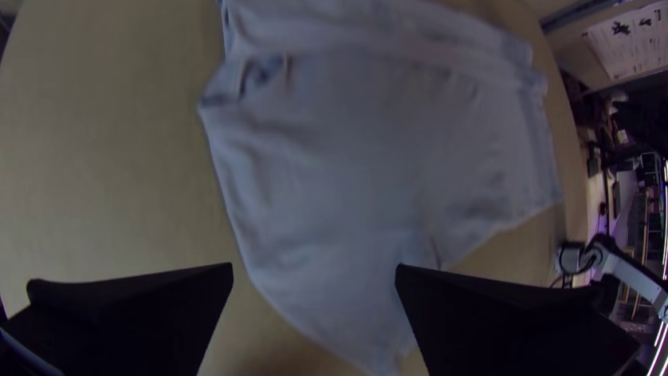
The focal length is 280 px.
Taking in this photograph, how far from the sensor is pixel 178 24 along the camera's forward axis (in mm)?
216

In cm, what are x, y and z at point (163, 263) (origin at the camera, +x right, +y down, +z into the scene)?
(-14.5, 6.4, 19.6)

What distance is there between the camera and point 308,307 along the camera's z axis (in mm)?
240

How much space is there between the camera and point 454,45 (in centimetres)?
34.6

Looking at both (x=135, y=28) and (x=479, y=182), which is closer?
(x=135, y=28)

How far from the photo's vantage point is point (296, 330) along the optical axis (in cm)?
23.4

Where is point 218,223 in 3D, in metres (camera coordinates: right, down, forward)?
(-0.098, 0.029, 0.218)

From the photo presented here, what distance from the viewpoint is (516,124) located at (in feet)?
1.304

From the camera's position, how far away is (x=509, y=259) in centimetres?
35.9

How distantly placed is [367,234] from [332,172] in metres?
0.069

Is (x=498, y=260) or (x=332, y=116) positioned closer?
(x=332, y=116)

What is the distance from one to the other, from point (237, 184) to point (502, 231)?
366 millimetres

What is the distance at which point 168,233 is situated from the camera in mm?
201

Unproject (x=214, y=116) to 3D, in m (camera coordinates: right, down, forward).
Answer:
(-0.105, -0.065, 0.223)

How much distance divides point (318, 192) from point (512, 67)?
47.3cm

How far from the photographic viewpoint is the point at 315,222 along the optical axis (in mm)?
248

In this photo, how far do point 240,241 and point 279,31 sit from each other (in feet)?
0.637

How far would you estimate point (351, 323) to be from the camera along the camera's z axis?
0.254 metres

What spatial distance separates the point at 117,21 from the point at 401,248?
406 millimetres

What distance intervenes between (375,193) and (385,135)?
0.208 ft

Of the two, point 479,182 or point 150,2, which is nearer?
point 150,2
